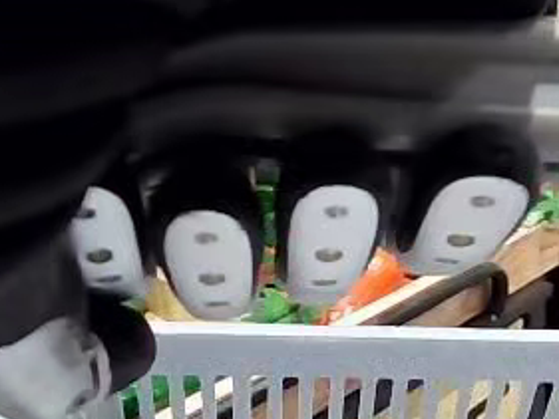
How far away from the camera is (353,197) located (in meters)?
0.082

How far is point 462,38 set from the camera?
0.076 m

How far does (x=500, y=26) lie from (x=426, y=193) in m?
0.021

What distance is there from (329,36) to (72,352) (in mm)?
56

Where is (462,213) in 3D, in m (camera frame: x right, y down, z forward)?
(0.025, 0.001, 0.087)

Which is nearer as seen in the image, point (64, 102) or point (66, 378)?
point (64, 102)

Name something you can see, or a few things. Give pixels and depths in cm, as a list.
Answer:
- basket [400, 354]: 29.1 cm

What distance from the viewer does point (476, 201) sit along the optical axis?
0.085 metres

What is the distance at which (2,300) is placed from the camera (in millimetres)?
68

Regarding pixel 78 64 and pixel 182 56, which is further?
pixel 182 56

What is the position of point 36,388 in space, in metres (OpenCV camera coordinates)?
(-0.036, 0.027, 0.084)

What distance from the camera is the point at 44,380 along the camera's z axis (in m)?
0.084

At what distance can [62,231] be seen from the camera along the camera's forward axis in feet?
0.241

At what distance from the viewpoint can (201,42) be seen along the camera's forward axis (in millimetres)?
74

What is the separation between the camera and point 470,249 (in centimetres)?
9.3

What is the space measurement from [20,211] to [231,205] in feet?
0.099

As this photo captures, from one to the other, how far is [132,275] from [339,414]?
0.747 feet
